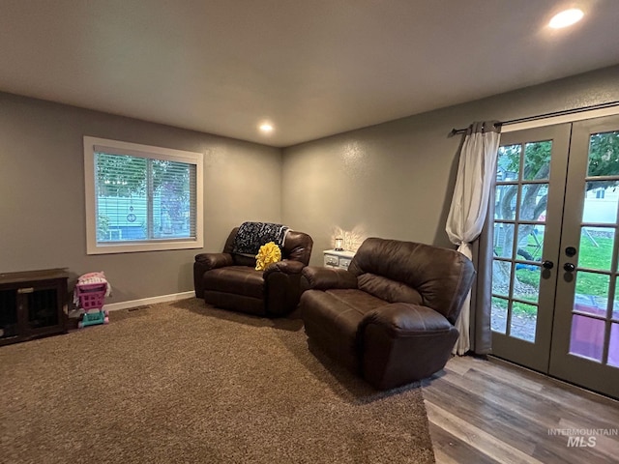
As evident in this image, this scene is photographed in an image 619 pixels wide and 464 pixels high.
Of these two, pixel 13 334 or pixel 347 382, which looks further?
pixel 13 334

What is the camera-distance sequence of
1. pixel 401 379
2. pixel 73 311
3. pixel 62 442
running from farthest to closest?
pixel 73 311
pixel 401 379
pixel 62 442

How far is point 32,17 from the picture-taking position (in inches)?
66.9

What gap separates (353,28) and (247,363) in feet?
8.24

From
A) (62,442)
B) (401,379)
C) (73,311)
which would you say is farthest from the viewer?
(73,311)

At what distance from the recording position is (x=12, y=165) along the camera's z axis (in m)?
2.94

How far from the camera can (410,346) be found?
1.95 m

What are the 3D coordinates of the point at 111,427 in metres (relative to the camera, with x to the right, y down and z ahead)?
(-1.14, 1.13, 1.69)

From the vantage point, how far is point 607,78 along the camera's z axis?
2.11 meters

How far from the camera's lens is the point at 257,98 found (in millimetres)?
2834

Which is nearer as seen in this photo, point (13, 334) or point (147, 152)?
point (13, 334)

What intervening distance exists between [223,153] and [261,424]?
3668 mm

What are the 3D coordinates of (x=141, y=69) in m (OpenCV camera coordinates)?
(-1.31, -1.27, 2.30)

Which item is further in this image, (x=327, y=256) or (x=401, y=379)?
(x=327, y=256)

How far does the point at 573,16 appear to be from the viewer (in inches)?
62.8

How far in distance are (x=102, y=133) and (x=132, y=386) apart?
9.25 feet

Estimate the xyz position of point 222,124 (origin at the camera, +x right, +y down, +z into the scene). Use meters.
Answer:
(-1.10, -1.37, 3.74)

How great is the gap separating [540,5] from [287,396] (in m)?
2.69

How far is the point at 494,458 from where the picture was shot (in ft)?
5.08

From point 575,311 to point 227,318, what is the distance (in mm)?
3231

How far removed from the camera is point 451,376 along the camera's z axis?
236 centimetres

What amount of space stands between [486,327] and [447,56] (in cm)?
226

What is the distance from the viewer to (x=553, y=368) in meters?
2.35
